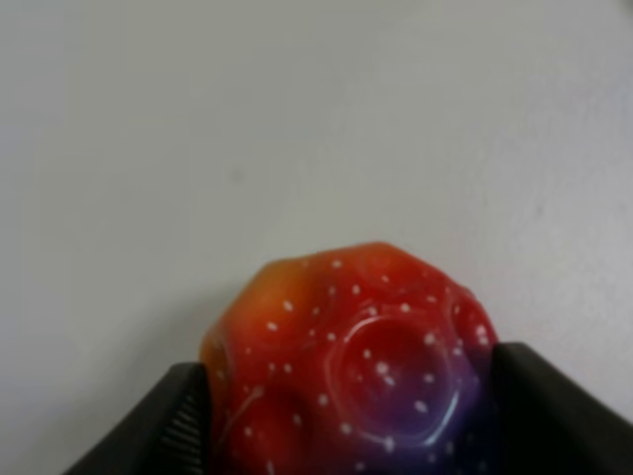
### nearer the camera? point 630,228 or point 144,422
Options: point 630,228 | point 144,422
point 144,422

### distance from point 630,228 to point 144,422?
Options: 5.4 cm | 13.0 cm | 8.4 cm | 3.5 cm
13.0 cm

